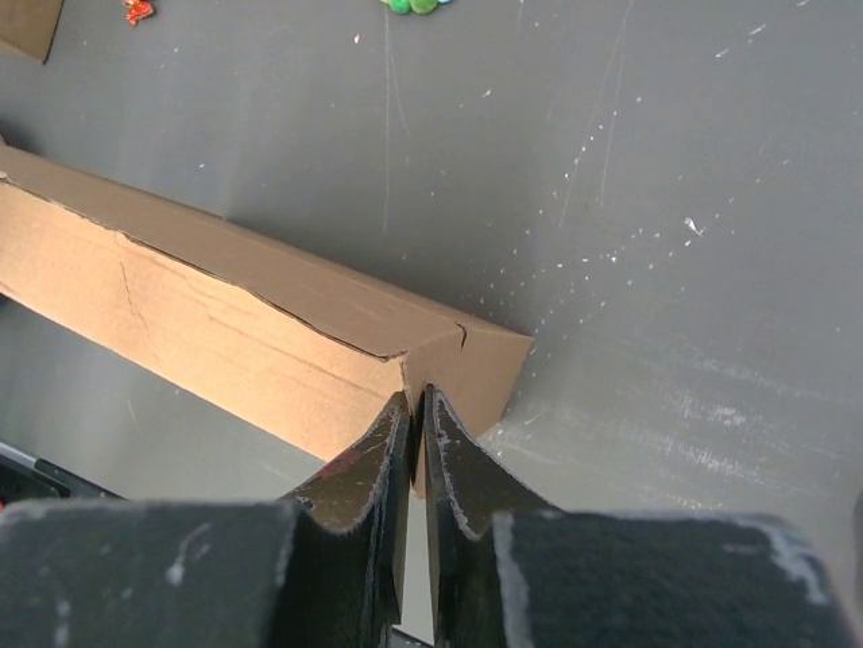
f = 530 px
Horizontal alignment with the cardboard at [291, 340] requires moving which way, left or right? Tell me briefly. -> Left!
would 10 mm of forward travel leave the gripper short of the cardboard at [291, 340]
Reply YES or NO. -> YES
